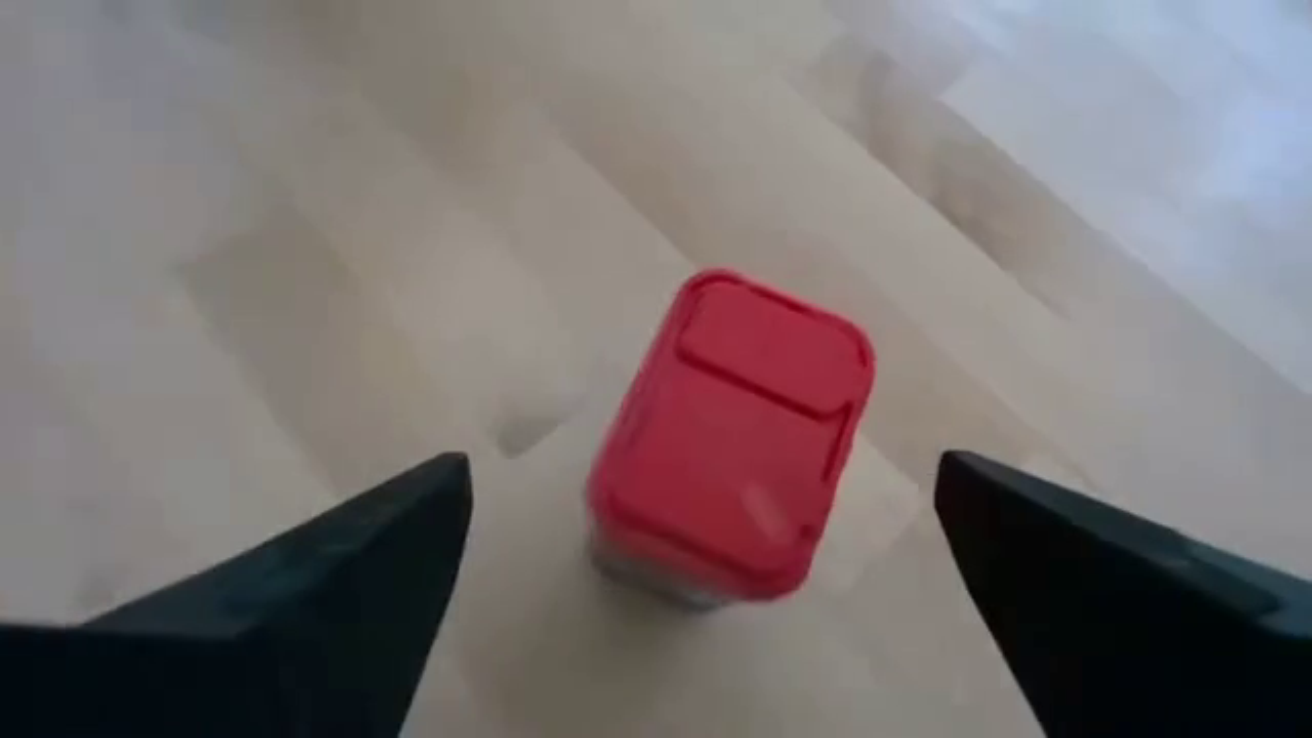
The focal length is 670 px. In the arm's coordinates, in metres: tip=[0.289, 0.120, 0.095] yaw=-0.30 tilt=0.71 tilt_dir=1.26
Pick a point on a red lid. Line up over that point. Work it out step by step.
Red lid: at (722, 460)
Spot straight below the gripper: (705, 513)
Error right in the image ≈ 0.004 m
Error up in the image ≈ 0.012 m
Image right, in the arm's axes = (cos(yaw), sin(yaw)) = (cos(-0.30), sin(-0.30)) = (0.955, -0.296)
Image up, in the arm's axes = (-sin(yaw), cos(yaw)) = (0.296, 0.955)
Move = error right * image right + error up * image up = 0.004 * (0.955, -0.296) + 0.012 * (0.296, 0.955) = (0.007, 0.010) m
Goal = tip + move = (0.289, 0.120) + (0.007, 0.010) = (0.296, 0.130) m
Length of the move = sqrt(0.007^2 + 0.010^2) = 0.012 m
Lined up already (within 0.02 m)? 0.012 < 0.02, so yes
